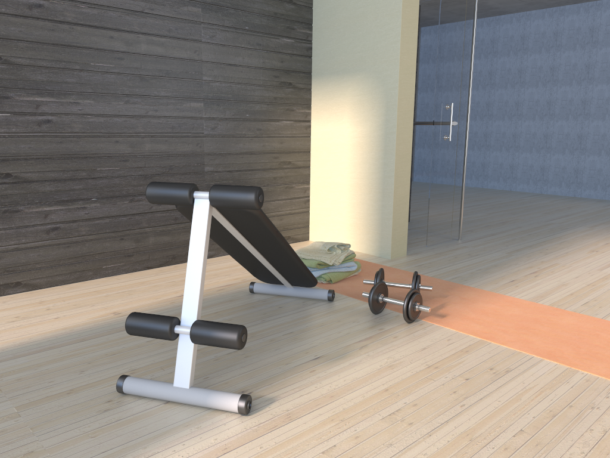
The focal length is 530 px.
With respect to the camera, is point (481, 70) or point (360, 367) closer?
point (360, 367)

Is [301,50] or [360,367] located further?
[301,50]

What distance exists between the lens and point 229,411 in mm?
1776

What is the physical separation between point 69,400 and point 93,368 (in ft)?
0.83

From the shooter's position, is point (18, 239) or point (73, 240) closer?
point (18, 239)

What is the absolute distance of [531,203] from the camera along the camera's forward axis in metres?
7.17

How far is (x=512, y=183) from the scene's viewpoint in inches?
339

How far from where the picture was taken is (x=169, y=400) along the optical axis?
1831 mm

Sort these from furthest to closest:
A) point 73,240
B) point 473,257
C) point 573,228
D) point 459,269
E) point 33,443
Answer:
point 573,228 → point 473,257 → point 459,269 → point 73,240 → point 33,443

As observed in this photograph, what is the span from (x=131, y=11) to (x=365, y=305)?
2264 mm

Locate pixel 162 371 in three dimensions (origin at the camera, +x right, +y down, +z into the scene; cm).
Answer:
(-56, 56, 209)

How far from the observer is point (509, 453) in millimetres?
1583

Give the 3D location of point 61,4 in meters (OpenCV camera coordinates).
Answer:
(-1.37, -1.26, 2.96)

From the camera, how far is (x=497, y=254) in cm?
413

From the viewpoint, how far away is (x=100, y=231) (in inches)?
130

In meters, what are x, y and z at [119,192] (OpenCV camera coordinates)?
(-1.18, -0.23, 3.35)

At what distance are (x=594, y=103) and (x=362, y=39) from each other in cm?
527

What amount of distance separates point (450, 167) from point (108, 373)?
10.6 feet

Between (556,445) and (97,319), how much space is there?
2075 millimetres

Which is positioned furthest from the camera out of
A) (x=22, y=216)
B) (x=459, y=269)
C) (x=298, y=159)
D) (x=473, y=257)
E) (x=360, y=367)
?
(x=298, y=159)

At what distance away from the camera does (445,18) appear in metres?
4.02

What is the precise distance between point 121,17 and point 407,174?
2.20 m

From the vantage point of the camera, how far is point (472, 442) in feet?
5.38
